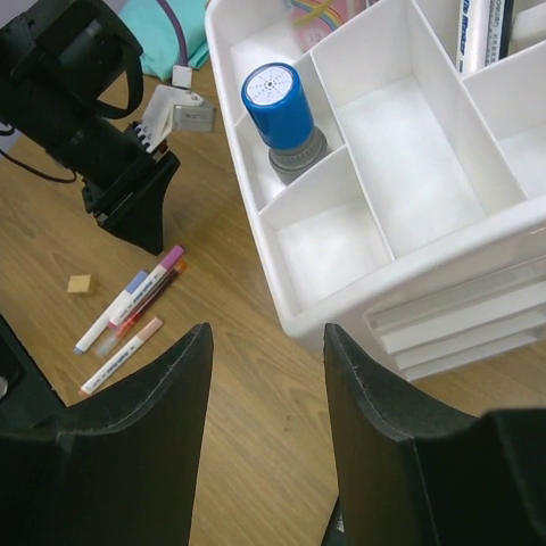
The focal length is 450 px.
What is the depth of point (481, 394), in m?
0.368
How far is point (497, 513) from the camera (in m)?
0.035
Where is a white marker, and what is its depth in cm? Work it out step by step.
Location: (121, 357)
Edges: (81, 395), (160, 319)
Size in the image = √((160 − 81)² + (395 − 319)²) = 110 px
Actual size ≈ 12.6 cm
Depth = focal length × actual size / size in the image = 450 × 12.6 / 110 = 51.5 cm
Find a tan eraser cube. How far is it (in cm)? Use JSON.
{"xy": [81, 283], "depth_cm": 54.1}
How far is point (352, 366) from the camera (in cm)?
10.4
